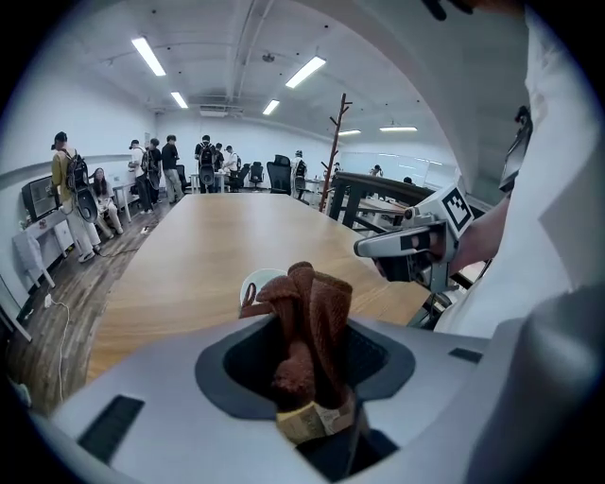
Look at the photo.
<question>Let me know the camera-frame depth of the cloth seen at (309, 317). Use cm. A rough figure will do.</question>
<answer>About 9 cm.</answer>
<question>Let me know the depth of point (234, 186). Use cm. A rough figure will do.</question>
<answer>About 375 cm.</answer>
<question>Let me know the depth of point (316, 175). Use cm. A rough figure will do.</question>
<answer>About 579 cm.</answer>
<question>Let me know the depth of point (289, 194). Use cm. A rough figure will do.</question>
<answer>About 228 cm.</answer>
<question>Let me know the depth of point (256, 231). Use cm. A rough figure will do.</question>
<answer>About 47 cm.</answer>
